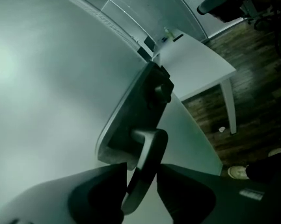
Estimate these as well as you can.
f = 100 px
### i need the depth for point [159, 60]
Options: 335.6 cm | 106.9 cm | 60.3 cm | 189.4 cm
106.9 cm

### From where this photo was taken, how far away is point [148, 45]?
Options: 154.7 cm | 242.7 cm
154.7 cm

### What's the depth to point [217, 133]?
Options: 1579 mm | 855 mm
855 mm

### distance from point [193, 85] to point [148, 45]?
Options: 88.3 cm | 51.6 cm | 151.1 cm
151.1 cm

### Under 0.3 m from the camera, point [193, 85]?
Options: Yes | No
No

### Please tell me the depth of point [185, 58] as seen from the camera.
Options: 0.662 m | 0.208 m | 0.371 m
0.662 m

